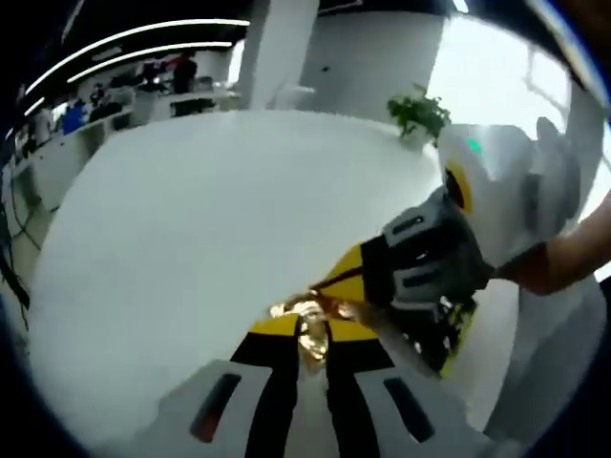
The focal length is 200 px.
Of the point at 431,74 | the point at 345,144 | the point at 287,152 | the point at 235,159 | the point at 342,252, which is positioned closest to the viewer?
the point at 342,252

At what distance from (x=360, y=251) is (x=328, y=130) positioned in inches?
27.29

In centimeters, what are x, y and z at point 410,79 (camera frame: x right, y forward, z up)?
(126.1, 182.1, 187.2)

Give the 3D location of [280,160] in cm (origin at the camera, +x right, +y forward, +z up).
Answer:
(-6.0, 39.1, 13.5)

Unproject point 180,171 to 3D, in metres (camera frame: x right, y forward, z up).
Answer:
(-0.234, 0.304, 0.103)

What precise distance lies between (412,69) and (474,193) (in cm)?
286.2

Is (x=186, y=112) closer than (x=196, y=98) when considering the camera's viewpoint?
No

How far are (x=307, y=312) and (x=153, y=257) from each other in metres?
0.167

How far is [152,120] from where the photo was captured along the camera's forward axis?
126.5 cm

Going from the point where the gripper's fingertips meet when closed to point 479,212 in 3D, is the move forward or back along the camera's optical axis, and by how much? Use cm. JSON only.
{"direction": "back", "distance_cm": 6.2}

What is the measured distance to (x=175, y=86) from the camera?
2364 mm

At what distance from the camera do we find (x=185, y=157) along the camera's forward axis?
1.141 ft

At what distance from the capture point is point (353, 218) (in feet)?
0.910

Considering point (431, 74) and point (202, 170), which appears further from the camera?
point (431, 74)

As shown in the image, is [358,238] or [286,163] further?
[286,163]

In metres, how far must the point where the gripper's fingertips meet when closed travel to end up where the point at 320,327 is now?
0.040

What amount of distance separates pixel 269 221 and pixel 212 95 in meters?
2.457

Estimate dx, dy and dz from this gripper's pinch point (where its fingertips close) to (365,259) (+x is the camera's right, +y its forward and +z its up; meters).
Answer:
(0.046, 0.030, 0.026)

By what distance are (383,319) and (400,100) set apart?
1.027 metres

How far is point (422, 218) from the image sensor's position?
0.137 metres

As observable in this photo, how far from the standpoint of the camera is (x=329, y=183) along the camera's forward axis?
1.145 ft

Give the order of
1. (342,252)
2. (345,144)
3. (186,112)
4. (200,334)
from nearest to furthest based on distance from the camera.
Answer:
(200,334) → (342,252) → (345,144) → (186,112)

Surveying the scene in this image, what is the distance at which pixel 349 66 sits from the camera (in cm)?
230.5

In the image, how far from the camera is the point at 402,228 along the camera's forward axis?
148mm

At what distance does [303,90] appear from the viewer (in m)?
1.062

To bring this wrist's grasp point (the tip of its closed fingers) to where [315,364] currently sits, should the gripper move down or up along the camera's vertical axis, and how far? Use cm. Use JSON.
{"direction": "down", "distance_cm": 5.1}

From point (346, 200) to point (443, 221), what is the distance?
0.650ft
